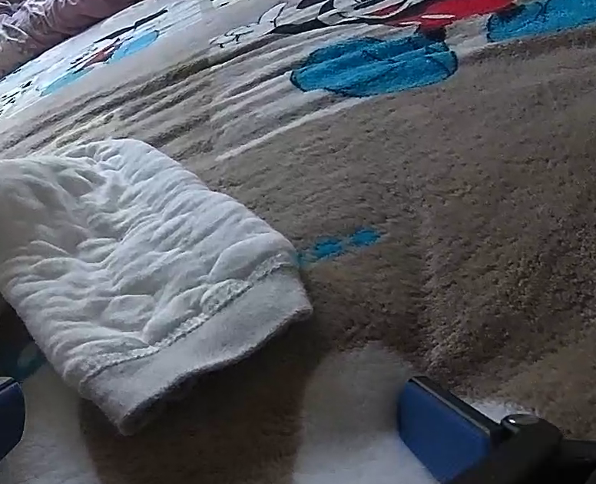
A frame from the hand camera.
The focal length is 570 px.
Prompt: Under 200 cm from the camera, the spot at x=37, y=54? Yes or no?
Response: Yes.

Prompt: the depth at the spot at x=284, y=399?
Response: 14.5 cm.

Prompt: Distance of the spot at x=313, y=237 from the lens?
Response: 19.7 cm.

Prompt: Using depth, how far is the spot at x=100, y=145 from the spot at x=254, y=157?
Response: 10.5 cm.

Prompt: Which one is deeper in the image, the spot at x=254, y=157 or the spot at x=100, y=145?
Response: The spot at x=100, y=145.

